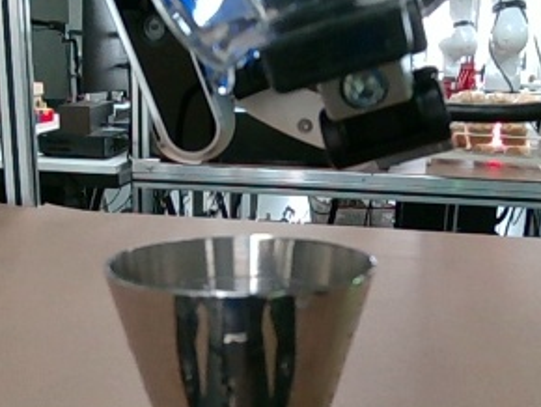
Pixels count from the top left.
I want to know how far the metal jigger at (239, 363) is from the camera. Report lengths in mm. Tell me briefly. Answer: 103 mm or so.
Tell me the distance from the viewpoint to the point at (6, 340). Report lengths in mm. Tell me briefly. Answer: Approximately 637 mm.
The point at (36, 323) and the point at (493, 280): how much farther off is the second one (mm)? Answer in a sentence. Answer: My estimate is 186 mm.
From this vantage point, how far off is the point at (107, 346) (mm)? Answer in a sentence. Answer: It's 634 mm away.
